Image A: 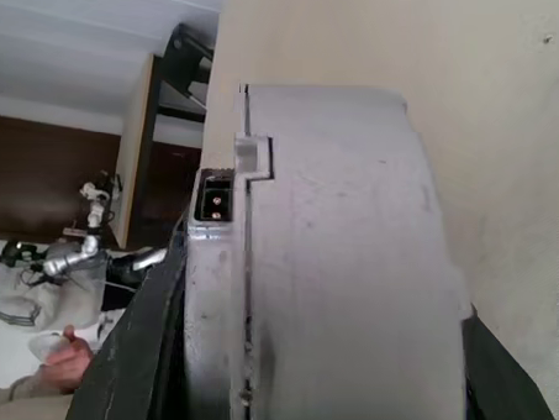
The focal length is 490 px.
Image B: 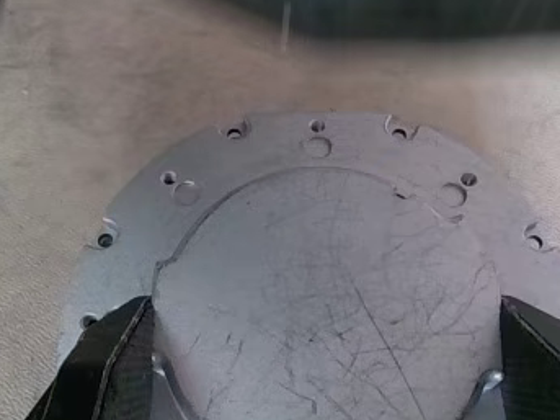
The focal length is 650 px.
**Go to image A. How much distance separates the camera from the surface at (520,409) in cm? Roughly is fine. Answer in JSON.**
{"estimate_cm": 7}

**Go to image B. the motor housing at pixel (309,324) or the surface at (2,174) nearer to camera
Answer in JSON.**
{"estimate": "motor housing at pixel (309,324)"}

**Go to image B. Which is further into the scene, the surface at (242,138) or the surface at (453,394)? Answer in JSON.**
{"estimate": "surface at (242,138)"}

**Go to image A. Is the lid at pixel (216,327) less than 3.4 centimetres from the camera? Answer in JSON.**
{"estimate": false}

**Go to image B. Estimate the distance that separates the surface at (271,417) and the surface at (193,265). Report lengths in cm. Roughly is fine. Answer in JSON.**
{"estimate_cm": 3}

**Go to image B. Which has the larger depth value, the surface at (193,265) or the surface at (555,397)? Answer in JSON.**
{"estimate": "surface at (193,265)"}

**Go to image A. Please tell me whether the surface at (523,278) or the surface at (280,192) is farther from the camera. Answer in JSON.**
{"estimate": "surface at (523,278)"}

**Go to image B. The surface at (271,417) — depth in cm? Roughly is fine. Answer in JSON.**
{"estimate_cm": 10}

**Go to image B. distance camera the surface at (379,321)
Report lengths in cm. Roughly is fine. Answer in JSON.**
{"estimate_cm": 10}

